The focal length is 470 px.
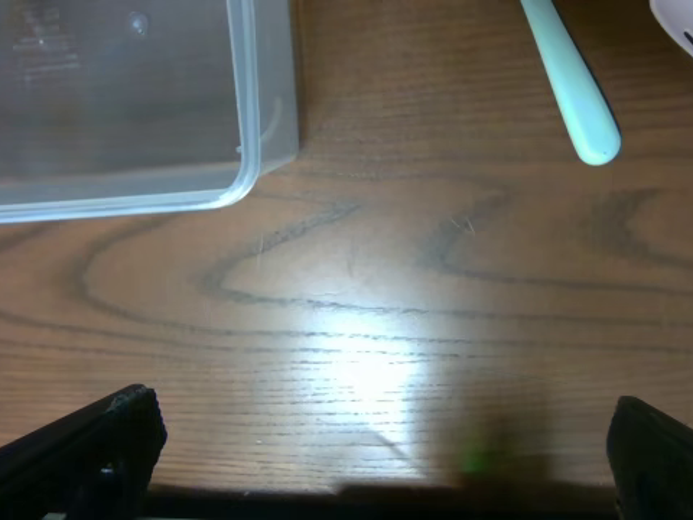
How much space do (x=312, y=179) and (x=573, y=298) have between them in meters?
0.162

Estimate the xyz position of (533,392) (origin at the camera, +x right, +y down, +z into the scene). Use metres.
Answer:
(0.113, 0.080, 0.275)

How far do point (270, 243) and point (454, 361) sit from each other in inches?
5.16

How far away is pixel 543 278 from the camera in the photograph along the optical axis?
25.6cm

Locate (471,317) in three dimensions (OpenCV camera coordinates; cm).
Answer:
(7.4, 3.3, 27.1)

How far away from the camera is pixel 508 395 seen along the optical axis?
0.914 ft

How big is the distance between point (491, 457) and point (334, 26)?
0.271 meters

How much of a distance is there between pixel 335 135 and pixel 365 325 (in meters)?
0.113

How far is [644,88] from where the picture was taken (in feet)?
0.731

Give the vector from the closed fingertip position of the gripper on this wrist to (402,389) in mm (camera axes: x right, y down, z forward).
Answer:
(29, 46, 197)

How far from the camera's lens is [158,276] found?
303mm

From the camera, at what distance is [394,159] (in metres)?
0.256

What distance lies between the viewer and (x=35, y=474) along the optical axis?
6.8 centimetres

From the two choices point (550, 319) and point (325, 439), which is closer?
point (550, 319)

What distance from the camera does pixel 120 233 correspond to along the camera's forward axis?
30.0 cm

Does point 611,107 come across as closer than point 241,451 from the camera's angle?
Yes

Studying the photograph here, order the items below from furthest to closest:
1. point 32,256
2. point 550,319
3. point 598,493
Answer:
point 32,256 > point 598,493 > point 550,319

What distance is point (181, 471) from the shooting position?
0.341 m

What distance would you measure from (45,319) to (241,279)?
0.478 ft

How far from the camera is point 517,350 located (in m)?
0.270

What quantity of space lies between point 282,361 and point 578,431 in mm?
188

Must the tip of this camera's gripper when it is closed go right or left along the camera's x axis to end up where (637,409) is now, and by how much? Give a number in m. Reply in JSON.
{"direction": "right", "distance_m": 0.047}

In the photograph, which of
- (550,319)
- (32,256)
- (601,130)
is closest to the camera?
(601,130)

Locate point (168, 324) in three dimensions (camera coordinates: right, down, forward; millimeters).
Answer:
(-114, 41, 310)

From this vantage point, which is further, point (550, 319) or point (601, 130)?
point (550, 319)

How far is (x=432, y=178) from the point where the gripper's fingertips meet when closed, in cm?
18.3

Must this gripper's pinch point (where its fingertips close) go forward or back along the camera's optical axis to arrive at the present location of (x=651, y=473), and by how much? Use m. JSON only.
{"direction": "back", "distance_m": 0.019}
